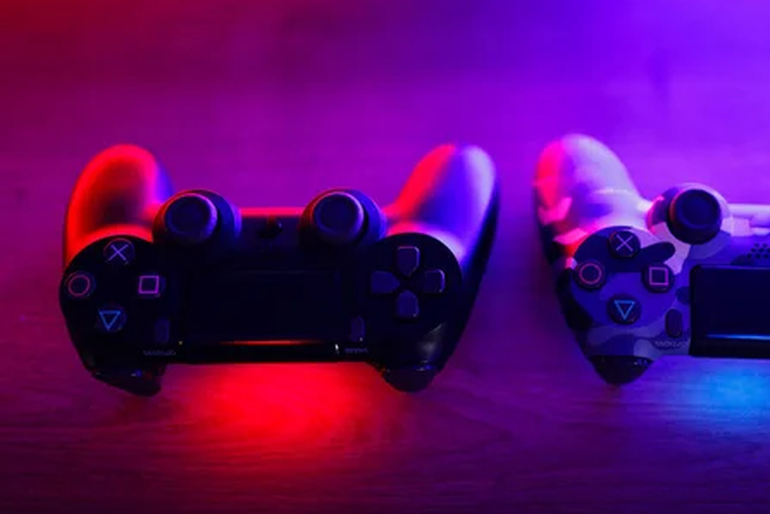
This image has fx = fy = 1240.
Set the gripper width for the controller thumbstick at (336, 218): how wide is it in m?
Around 0.020 meters
What's the actual width across the controller grip handle at (583, 194) in m?
Around 0.047 meters
How big is the game controller at (274, 273) along its longest side in m?
Around 0.156 meters
